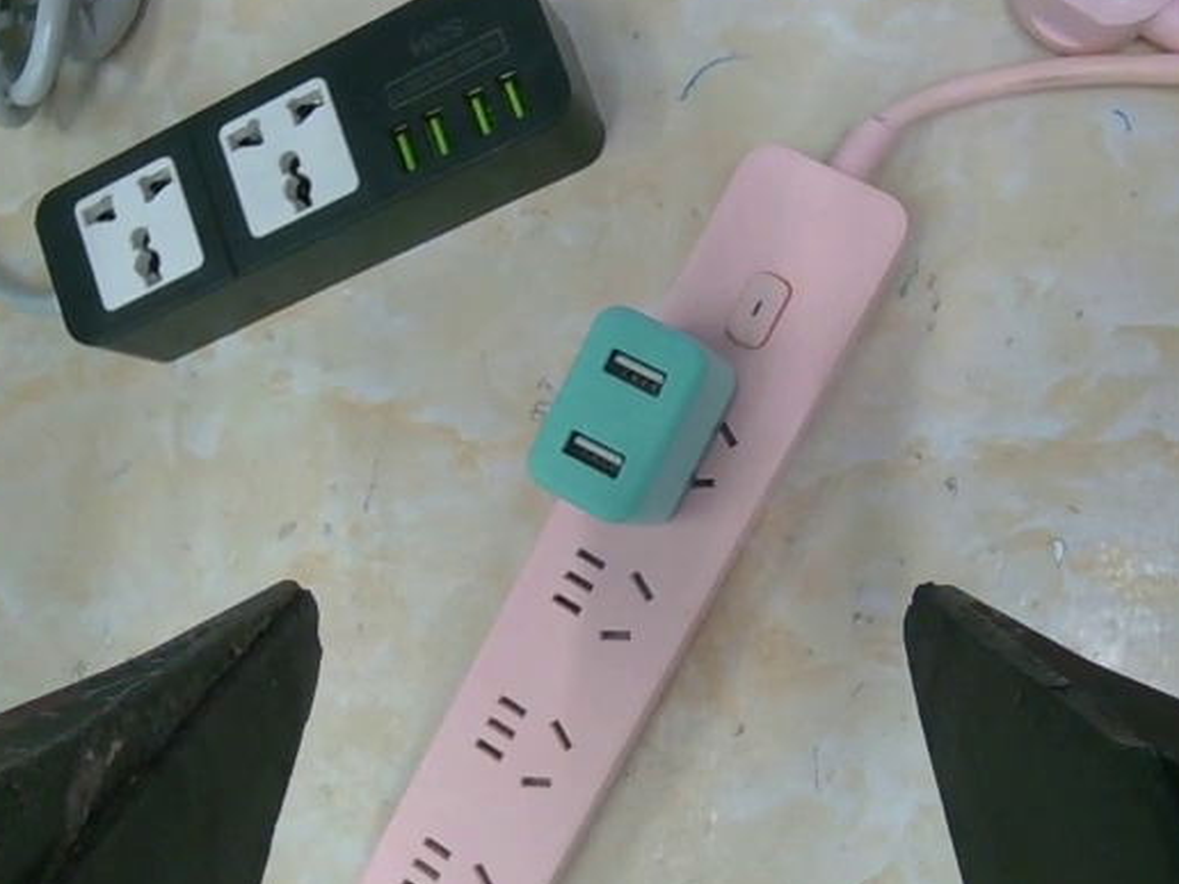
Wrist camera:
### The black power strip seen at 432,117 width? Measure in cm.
5.6

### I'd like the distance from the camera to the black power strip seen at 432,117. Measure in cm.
25.6

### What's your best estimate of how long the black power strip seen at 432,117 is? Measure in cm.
16.0

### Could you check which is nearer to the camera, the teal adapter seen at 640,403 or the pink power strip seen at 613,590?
teal adapter

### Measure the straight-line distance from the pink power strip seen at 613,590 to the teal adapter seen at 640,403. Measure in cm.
6.3

